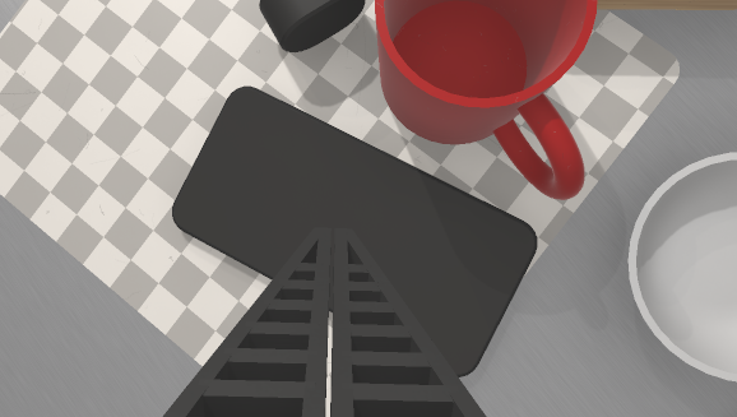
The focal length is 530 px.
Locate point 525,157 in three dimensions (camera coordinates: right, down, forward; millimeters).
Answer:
(63, -21, 217)

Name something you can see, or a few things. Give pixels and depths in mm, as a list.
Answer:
- phone (361, 186): 237 mm
- mug (487, 29): 241 mm

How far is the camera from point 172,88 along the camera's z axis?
0.250 m

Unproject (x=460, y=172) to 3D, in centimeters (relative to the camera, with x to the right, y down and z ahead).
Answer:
(4.2, -1.7, 24.4)

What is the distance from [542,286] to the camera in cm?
24.1

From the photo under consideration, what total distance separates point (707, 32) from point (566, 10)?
0.100 meters

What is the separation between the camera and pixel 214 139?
0.240 meters

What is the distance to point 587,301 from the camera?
0.240 metres

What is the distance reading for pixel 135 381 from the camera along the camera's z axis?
0.812 ft

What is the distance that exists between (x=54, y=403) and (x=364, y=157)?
191 millimetres

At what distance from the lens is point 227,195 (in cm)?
23.9

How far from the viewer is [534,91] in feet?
0.544

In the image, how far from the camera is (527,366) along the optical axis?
24.0 centimetres

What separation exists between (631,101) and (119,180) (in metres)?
0.242
